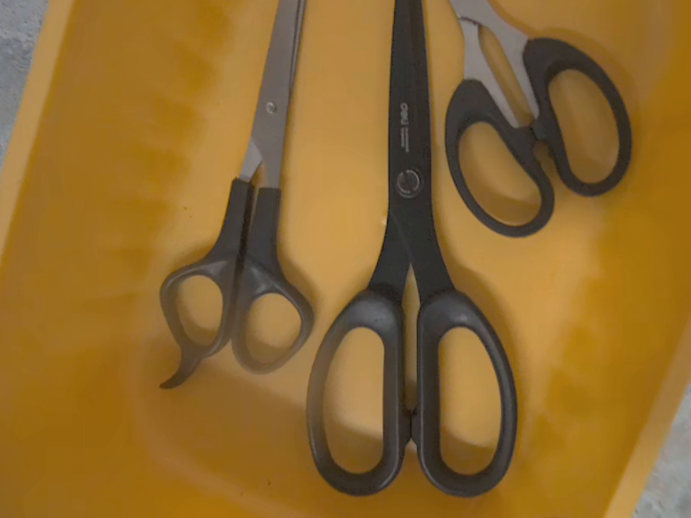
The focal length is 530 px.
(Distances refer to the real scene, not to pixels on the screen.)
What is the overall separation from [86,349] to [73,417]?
0.072 feet

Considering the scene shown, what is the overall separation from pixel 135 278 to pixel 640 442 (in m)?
0.17

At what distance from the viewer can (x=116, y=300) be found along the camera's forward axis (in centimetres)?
19.7

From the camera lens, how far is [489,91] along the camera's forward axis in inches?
6.72

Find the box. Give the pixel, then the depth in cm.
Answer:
(62, 154), 15.0 cm

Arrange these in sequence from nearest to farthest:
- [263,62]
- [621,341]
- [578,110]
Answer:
[621,341] < [578,110] < [263,62]

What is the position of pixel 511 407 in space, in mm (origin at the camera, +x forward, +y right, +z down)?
(176, 58, 48)

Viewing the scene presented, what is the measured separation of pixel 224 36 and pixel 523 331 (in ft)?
0.47

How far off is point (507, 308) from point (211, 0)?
139 mm

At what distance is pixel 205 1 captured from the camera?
0.588 ft

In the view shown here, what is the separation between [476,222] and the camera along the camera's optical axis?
0.18 m

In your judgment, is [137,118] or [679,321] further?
[137,118]

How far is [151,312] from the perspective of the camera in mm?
211

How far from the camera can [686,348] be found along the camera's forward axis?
11.1cm

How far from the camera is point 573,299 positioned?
173 millimetres

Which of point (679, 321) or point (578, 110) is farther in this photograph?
point (578, 110)

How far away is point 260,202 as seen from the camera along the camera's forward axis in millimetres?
191

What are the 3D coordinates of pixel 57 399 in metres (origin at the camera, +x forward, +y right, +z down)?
(0.187, -0.091, 0.042)
